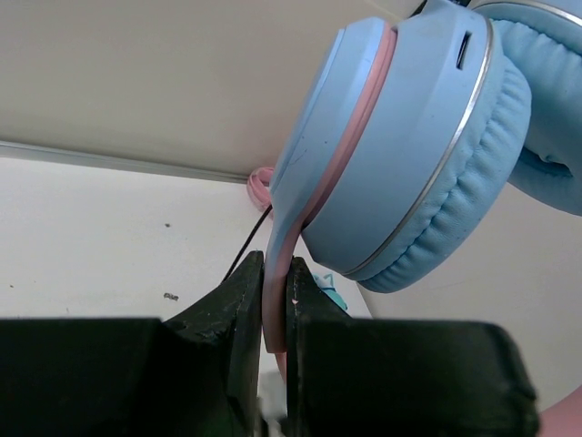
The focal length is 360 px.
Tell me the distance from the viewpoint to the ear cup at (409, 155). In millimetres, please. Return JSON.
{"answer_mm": 91}

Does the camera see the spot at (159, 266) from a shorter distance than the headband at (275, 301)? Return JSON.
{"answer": false}

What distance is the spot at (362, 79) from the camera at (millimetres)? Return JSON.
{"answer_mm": 97}

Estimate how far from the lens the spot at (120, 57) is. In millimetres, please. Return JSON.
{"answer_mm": 621}

